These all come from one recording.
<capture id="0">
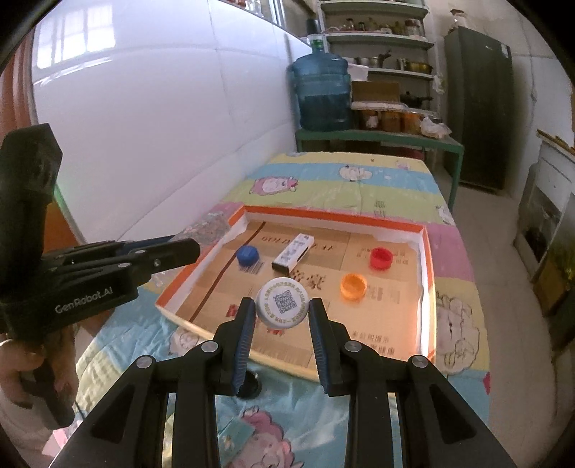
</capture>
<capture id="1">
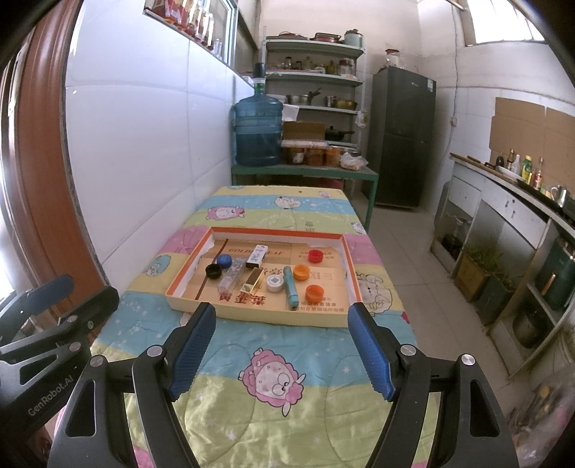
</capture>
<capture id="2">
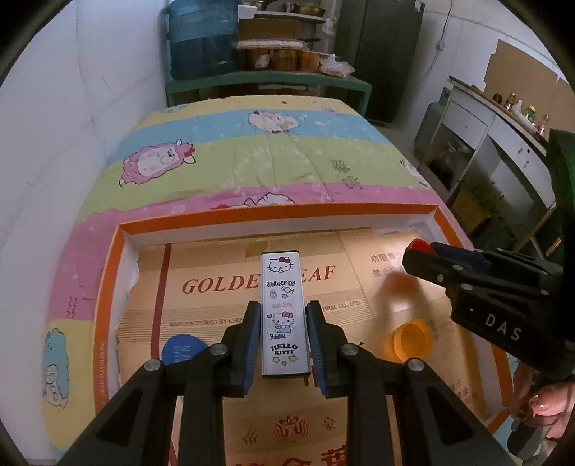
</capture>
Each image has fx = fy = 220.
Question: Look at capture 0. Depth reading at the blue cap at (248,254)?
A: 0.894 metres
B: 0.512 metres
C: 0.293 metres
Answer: C: 0.293 metres

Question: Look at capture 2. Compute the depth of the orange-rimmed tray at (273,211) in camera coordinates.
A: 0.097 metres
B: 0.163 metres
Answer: B: 0.163 metres

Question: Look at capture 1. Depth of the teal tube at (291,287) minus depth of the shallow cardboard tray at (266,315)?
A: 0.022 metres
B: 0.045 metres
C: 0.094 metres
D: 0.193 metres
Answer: B: 0.045 metres

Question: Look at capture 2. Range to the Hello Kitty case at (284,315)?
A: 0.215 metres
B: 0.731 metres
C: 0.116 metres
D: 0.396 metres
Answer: C: 0.116 metres

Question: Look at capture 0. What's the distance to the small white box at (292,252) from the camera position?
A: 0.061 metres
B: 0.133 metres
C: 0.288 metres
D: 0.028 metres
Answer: C: 0.288 metres

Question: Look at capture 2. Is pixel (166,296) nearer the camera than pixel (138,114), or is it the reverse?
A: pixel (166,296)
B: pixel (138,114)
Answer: A: pixel (166,296)

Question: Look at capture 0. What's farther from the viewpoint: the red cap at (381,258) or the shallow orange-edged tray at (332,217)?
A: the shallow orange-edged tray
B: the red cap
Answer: A: the shallow orange-edged tray

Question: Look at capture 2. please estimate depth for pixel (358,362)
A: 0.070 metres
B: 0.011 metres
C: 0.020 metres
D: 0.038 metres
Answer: A: 0.070 metres

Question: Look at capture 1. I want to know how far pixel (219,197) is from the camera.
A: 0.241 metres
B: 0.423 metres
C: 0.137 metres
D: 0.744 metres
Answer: D: 0.744 metres

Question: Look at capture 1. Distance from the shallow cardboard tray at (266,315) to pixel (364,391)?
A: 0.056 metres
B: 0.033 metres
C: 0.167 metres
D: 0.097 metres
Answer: C: 0.167 metres

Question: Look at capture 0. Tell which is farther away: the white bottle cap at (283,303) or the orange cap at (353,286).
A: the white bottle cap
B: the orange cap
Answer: B: the orange cap

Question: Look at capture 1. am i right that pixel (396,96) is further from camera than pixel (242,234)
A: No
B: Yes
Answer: B: Yes

